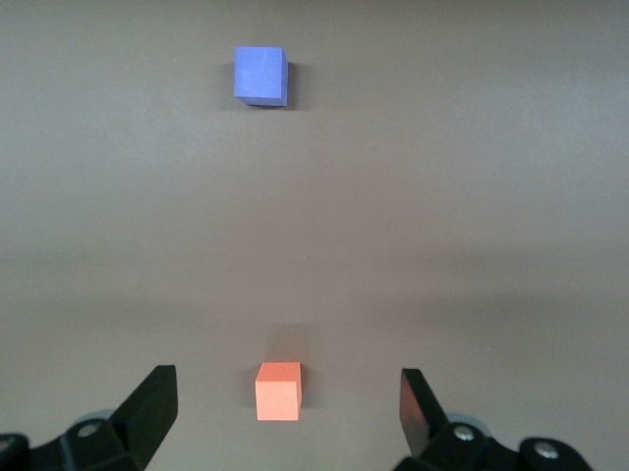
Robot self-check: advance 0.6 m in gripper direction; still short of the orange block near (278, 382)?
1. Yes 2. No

2

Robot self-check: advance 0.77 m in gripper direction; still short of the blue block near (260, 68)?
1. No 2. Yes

1

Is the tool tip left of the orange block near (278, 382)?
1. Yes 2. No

2

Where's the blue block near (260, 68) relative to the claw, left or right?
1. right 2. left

2

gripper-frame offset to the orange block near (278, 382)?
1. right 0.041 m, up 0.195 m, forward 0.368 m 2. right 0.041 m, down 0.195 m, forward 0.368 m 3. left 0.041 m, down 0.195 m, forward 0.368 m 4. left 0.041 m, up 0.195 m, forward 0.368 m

3

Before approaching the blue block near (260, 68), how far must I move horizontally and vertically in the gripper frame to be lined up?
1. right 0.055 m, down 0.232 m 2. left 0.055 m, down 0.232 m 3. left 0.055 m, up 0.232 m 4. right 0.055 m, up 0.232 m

3

